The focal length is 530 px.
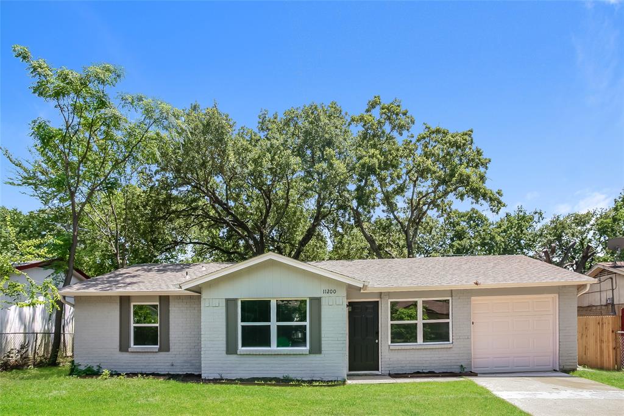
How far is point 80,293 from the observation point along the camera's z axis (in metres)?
14.8

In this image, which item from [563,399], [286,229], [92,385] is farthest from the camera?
[286,229]

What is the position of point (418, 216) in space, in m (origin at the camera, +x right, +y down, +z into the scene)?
(5.64, 0.47, 27.92)

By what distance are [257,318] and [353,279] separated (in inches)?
109

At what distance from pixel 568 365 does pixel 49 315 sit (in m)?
17.6

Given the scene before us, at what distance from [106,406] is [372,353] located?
23.4ft

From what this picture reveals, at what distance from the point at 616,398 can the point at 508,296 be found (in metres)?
4.33

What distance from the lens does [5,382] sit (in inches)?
539

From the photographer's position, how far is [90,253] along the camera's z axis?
25.7 m

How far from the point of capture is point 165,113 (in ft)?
64.2

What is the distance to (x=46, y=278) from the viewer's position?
60.7 ft

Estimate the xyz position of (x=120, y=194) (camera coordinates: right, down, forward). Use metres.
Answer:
(-9.77, -0.70, 26.92)

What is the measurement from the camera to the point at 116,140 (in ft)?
63.4

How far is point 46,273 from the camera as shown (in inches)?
773

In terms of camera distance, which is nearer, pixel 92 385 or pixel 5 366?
pixel 92 385

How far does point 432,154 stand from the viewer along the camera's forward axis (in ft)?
87.5

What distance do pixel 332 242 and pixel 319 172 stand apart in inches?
232

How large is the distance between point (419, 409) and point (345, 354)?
3.91 meters

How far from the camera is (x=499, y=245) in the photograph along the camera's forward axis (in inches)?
1379

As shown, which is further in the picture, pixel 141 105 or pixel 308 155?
pixel 308 155

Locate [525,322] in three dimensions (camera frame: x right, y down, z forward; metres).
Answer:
(6.03, 3.24, 14.87)

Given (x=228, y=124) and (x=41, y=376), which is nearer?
(x=41, y=376)

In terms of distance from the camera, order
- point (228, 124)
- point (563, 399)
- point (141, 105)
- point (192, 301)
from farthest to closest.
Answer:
point (228, 124) → point (141, 105) → point (192, 301) → point (563, 399)
